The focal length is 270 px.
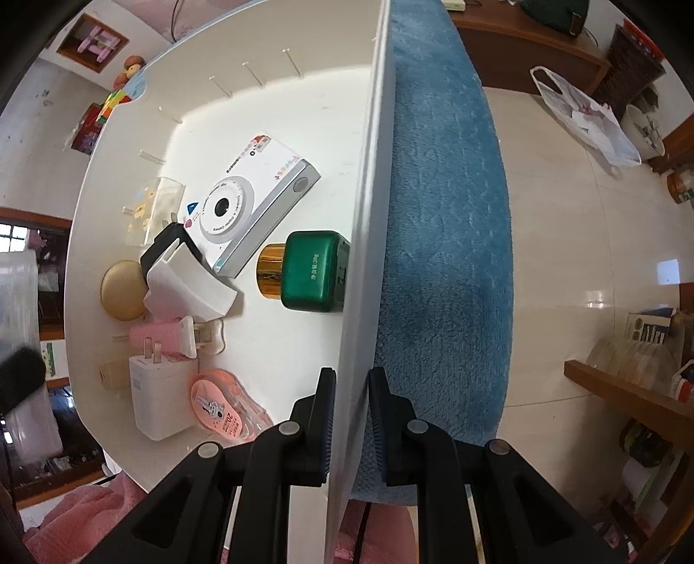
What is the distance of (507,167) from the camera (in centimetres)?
68.1

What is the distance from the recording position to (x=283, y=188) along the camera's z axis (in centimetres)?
13.7

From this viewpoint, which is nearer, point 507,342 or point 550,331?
point 507,342

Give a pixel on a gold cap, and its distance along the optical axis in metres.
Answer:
(271, 271), 0.123 metres

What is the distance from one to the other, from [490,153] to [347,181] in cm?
8.7

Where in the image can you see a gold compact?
[122,290]

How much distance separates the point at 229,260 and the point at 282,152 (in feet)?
0.237

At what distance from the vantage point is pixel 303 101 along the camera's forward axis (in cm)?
15.5

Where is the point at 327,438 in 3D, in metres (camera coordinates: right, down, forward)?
(-0.007, 0.041, 0.075)

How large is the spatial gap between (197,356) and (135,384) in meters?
0.053

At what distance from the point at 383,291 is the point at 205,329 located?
0.123 m

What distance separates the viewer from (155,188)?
0.162m

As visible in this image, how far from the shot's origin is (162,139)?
0.593ft

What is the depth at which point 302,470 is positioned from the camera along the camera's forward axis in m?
0.063

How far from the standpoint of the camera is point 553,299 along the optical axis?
65.8cm

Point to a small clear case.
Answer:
(154, 208)

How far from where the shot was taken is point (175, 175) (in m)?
0.186

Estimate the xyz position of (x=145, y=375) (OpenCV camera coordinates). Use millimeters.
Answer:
(-128, 43, 127)

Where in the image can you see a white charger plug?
[161,397]

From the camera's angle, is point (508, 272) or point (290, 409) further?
point (290, 409)

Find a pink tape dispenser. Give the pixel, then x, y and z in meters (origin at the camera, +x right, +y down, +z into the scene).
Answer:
(224, 408), at (-0.082, 0.066, 0.150)

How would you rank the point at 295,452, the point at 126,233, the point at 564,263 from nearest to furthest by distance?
the point at 295,452, the point at 126,233, the point at 564,263
